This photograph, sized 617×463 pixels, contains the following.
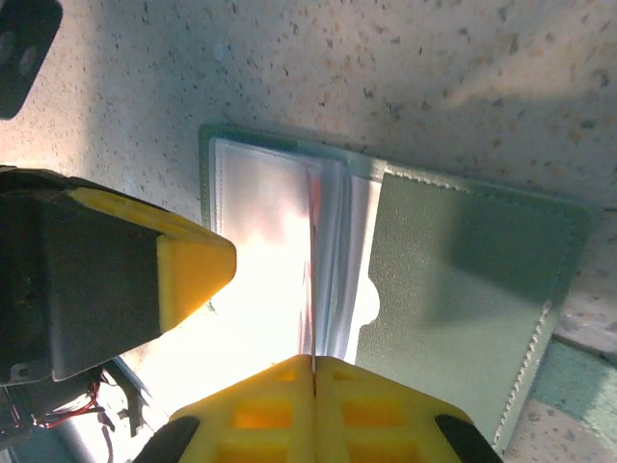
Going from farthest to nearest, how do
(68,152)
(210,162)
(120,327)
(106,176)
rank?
1. (68,152)
2. (106,176)
3. (210,162)
4. (120,327)

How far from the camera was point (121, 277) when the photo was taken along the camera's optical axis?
0.119m

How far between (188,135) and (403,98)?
0.406 feet

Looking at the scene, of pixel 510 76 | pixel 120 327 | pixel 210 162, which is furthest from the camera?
pixel 210 162

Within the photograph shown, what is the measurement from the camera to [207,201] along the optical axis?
0.652 ft

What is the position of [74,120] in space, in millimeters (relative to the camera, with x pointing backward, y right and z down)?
(-292, -184, -90)

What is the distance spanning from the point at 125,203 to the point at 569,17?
0.150 meters

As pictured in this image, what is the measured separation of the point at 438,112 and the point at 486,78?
1.6 cm

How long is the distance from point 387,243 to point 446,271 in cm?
2.3

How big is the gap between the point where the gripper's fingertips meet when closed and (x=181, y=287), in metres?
0.060

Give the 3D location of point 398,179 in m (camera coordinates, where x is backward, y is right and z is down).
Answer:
(-0.128, 0.030, -0.019)

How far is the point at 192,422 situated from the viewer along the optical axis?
0.201 feet

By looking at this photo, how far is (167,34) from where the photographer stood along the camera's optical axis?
190 mm

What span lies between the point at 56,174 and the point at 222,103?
75mm

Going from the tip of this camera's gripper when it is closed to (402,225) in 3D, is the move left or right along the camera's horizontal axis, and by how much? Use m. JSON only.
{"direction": "right", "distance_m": 0.031}

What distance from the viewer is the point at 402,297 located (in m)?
0.137

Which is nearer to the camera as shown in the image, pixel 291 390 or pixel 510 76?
pixel 291 390

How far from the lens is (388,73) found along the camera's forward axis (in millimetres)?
121

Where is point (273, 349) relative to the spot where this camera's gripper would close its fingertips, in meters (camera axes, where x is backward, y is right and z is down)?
(-0.102, -0.020, 0.024)

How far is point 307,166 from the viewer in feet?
0.471

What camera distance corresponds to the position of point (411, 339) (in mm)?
138

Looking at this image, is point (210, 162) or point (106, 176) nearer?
point (210, 162)

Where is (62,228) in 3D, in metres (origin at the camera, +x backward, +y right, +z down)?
(-0.110, -0.073, -0.002)

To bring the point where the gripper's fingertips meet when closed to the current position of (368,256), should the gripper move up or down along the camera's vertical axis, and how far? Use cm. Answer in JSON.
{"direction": "up", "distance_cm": 2.7}

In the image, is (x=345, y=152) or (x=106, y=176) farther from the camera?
(x=106, y=176)

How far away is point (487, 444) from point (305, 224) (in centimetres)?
10.6

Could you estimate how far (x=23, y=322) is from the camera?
0.384ft
